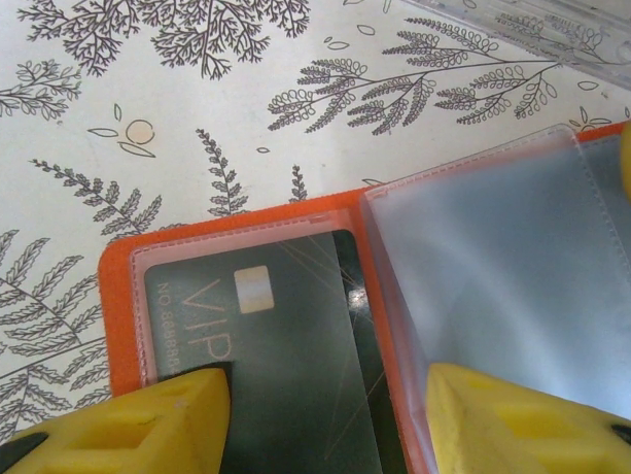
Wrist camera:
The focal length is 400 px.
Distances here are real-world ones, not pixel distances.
Operator: If I drew a straight line from the point at column 133, row 304 to the point at column 481, row 176, how long would it be?
Robot: Around 9.9 centimeters, point to point.
Operator: In this image, is the point at column 320, row 96 over 8 centimeters away from the camera?
Robot: Yes.
Operator: depth from camera for the point at column 601, row 75
Robot: 12.3 centimeters or so.
Operator: i need the depth for the point at column 463, row 336
Robot: 10.0 centimeters or so.
Operator: What's the z-distance of the point at column 133, row 304 from the camera?
Robot: It's 10.1 centimeters away.
